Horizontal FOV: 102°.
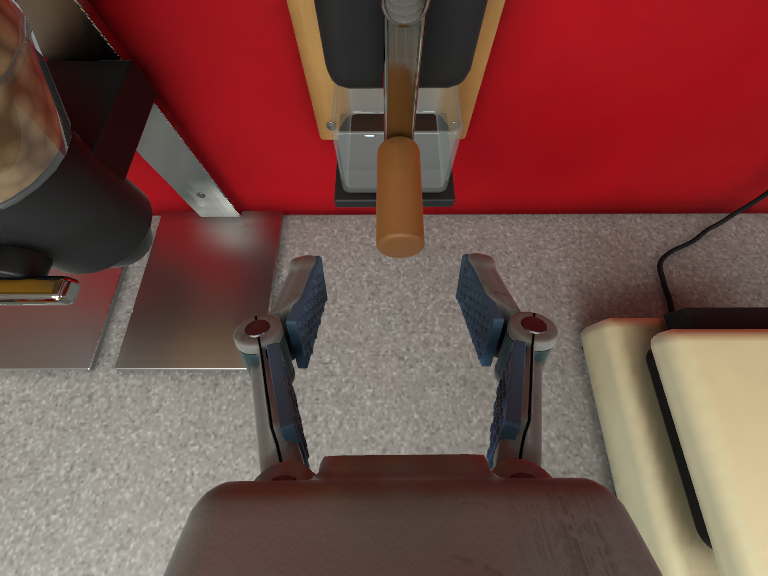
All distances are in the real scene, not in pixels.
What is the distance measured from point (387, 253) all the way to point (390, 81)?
7.6cm

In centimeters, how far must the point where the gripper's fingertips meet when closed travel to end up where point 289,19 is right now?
23.9

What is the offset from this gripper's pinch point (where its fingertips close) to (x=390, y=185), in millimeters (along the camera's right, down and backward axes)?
(0, -52, -16)

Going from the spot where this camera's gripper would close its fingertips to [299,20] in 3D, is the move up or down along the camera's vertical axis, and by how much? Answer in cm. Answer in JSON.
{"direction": "up", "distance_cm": 19.1}

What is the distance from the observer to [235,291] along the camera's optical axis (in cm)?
41.5

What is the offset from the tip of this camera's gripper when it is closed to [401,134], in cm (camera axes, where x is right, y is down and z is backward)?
(0.6, -8.2, -2.7)

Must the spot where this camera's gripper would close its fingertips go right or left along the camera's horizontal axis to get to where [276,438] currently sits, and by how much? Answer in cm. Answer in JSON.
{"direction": "left", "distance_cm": 3.0}

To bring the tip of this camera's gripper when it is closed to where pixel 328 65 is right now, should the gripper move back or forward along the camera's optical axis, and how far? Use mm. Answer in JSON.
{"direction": "forward", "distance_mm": 27}

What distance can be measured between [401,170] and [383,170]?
0.033ft

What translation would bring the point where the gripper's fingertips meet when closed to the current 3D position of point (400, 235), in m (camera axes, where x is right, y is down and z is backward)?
(0.004, -0.025, -0.006)

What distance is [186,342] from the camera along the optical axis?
39.0 centimetres

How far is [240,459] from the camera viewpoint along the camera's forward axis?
35.0 cm

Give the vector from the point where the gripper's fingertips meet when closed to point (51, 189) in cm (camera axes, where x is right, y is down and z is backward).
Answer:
(-20.5, -6.1, -5.2)

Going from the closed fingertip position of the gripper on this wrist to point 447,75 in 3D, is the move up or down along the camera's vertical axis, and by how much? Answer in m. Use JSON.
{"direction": "up", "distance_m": 0.113}

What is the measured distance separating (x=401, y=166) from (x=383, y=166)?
0.033 feet

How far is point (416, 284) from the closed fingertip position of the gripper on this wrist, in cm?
29.2

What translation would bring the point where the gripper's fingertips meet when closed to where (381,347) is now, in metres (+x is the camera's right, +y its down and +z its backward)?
(-0.007, 0.074, -0.258)

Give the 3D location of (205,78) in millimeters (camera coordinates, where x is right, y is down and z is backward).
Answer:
(-159, -187, -277)

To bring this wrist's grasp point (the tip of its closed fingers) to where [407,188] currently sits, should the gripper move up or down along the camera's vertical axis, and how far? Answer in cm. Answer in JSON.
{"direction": "up", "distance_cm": 5.0}

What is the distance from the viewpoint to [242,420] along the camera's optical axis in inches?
14.37
